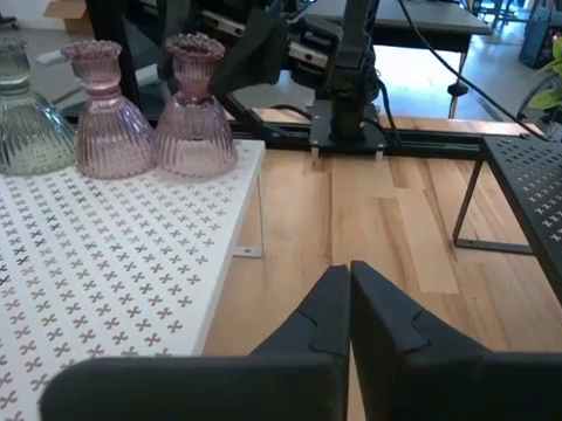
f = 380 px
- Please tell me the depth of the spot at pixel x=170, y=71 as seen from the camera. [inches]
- 11.4 inches.
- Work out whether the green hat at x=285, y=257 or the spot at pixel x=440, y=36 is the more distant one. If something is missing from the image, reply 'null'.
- null
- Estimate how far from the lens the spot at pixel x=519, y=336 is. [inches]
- 13.2 inches.
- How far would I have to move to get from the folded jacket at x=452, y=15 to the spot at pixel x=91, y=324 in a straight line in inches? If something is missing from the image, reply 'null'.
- null
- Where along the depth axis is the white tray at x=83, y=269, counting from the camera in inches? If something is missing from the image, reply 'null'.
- 8.7 inches.
